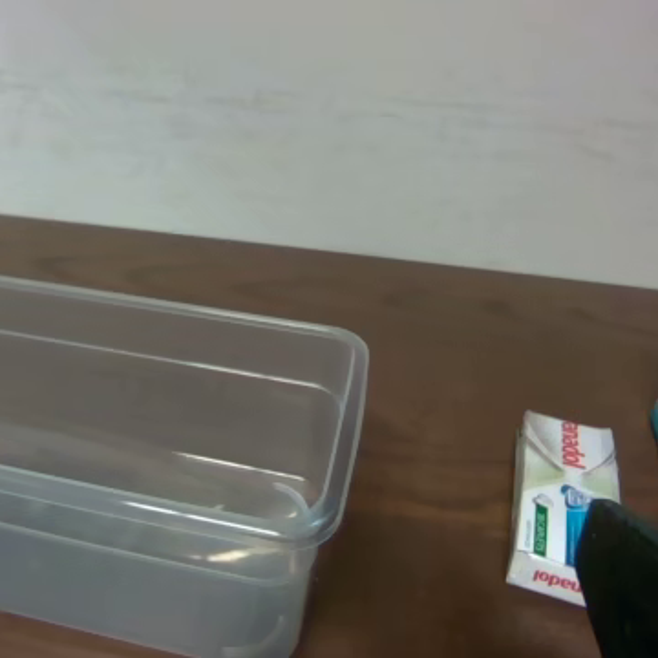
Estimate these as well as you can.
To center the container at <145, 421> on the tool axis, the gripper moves 8 cm to the left and 12 cm down.
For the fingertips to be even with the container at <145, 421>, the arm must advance 22 cm.
